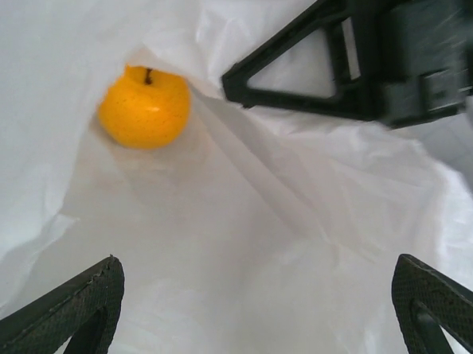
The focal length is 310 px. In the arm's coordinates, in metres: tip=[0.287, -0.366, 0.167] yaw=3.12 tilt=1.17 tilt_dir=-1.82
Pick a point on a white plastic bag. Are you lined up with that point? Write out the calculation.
White plastic bag: at (259, 231)
Spot straight below the gripper: (148, 337)
Offset right in the picture ≈ 0.086 m
Offset up in the picture ≈ 0.093 m
Picture right, in the arm's axes = (cos(yaw), sin(yaw)) = (cos(3.12), sin(3.12)) = (-1.000, 0.022)
Picture up, in the arm's axes = (-sin(yaw), cos(yaw)) = (-0.022, -1.000)
Move = offset right · picture right + offset up · picture up = 0.086 · (-1.000, 0.022) + 0.093 · (-0.022, -1.000) = (-0.088, -0.091) m
Goal = tip + move = (0.287, -0.366) + (-0.088, -0.091) = (0.199, -0.457) m
Length of the move = √((-0.088)² + (-0.091)²) = 0.127 m
Lined up (within 0.02 m)? 0.127 ≥ 0.02, so no
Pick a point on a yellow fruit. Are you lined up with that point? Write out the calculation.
Yellow fruit: at (144, 110)
Spot straight below the gripper: (148, 337)
Offset right in the picture ≈ -0.042 m
Offset up in the picture ≈ 0.153 m
Picture right, in the arm's axes = (cos(yaw), sin(yaw)) = (cos(3.12), sin(3.12)) = (-1.000, 0.022)
Picture up, in the arm's axes = (-sin(yaw), cos(yaw)) = (-0.022, -1.000)
Move = offset right · picture right + offset up · picture up = -0.042 · (-1.000, 0.022) + 0.153 · (-0.022, -1.000) = (0.039, -0.154) m
Goal = tip + move = (0.287, -0.366) + (0.039, -0.154) = (0.326, -0.520) m
Length of the move = √(0.039² + (-0.154)²) = 0.159 m
Lined up (within 0.02 m)? 0.159 ≥ 0.02, so no
